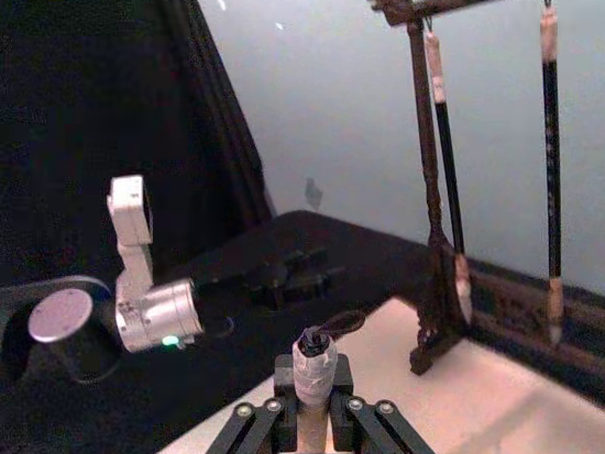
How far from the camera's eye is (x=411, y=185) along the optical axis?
0.661 meters

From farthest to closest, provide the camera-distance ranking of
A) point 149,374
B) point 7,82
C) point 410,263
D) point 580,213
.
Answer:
point 7,82
point 410,263
point 149,374
point 580,213

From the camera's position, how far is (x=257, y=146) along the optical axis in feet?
3.316

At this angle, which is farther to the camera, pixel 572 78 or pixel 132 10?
pixel 132 10

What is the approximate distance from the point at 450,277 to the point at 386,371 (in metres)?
0.128

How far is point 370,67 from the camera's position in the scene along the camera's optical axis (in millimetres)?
621

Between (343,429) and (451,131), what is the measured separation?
497 millimetres

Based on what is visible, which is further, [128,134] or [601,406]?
[128,134]

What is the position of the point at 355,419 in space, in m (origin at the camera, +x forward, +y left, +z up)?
(0.131, -0.016, -0.058)

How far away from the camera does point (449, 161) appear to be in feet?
1.162

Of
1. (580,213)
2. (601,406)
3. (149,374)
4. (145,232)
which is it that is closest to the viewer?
(145,232)

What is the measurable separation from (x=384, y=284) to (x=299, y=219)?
34.9 centimetres

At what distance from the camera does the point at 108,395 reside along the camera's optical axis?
1.834 feet

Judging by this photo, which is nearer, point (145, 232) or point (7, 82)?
point (145, 232)

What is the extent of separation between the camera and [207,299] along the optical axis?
1.402 ft

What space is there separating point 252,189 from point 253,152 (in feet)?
0.297

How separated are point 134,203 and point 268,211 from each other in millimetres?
783

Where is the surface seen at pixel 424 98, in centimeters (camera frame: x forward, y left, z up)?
(35.4, -9.8, 10.4)

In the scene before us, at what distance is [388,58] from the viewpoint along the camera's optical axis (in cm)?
58.7

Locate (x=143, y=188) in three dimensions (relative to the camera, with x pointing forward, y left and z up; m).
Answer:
(0.326, 0.121, 0.029)

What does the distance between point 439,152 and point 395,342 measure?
0.862 feet

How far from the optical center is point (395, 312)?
0.548m

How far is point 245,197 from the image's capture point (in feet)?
3.423
